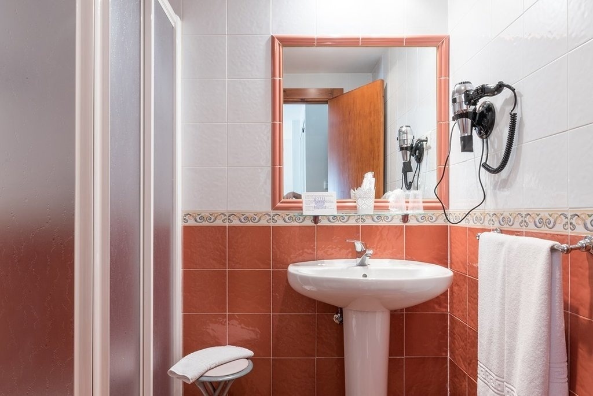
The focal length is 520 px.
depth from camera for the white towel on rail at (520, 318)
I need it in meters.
1.216 meters

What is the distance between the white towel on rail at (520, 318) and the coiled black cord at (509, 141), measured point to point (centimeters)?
46.8 centimeters

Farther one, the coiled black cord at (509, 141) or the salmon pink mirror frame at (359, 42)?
the salmon pink mirror frame

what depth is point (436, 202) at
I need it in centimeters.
185.8 centimeters

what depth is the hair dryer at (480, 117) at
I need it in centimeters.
152.6 centimeters

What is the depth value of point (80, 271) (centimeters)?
111.7 centimeters

